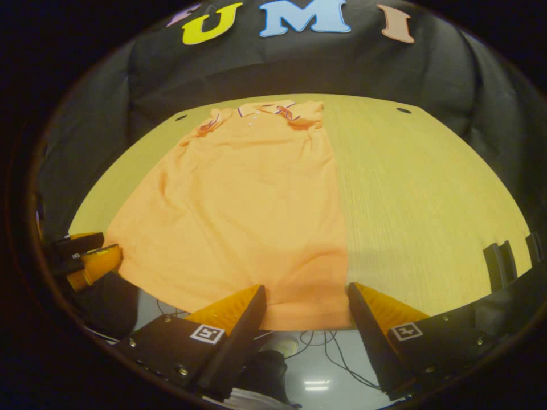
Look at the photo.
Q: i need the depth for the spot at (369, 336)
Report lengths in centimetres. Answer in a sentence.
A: The spot at (369, 336) sits about 7.0 cm away.
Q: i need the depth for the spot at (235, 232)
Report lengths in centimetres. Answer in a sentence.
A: The spot at (235, 232) sits about 19.1 cm away.
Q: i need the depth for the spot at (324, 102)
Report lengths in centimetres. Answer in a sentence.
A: The spot at (324, 102) sits about 47.7 cm away.
